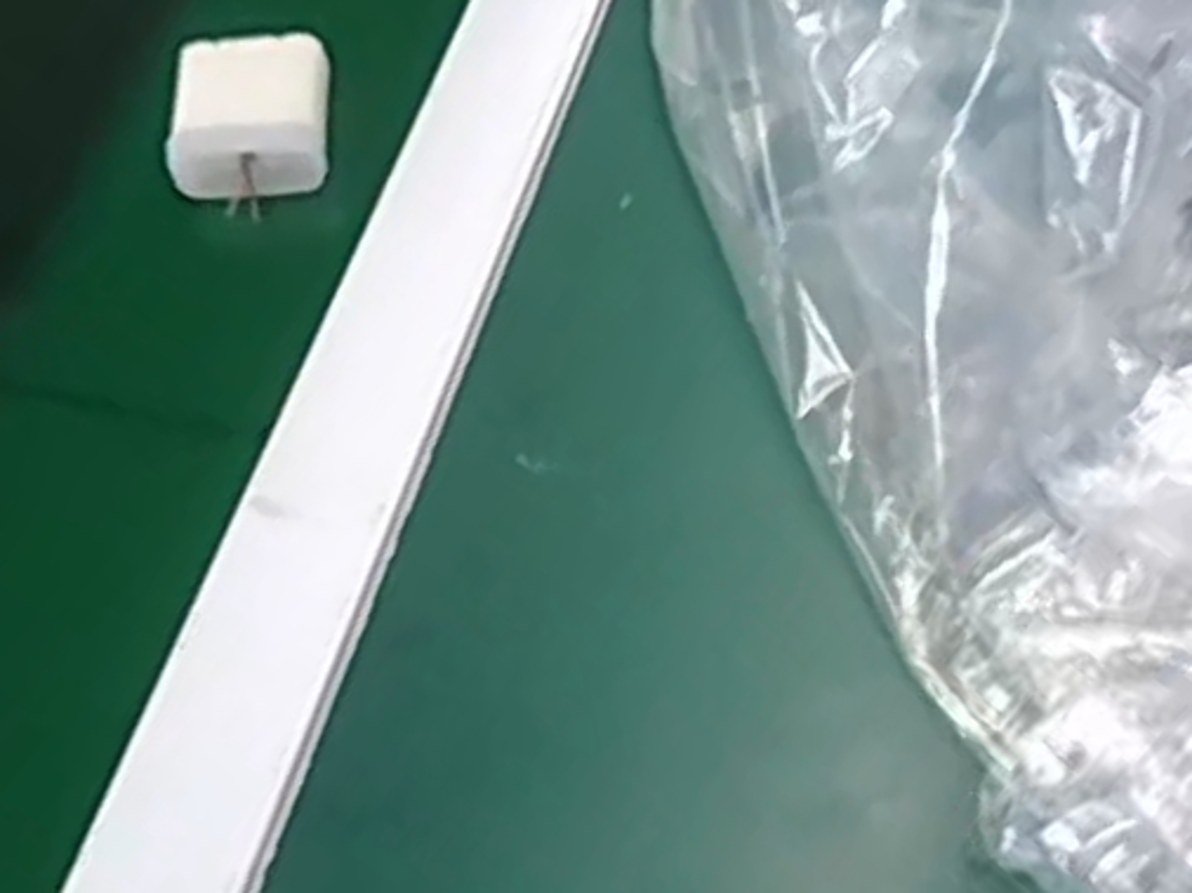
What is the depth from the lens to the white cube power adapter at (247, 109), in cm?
44.7
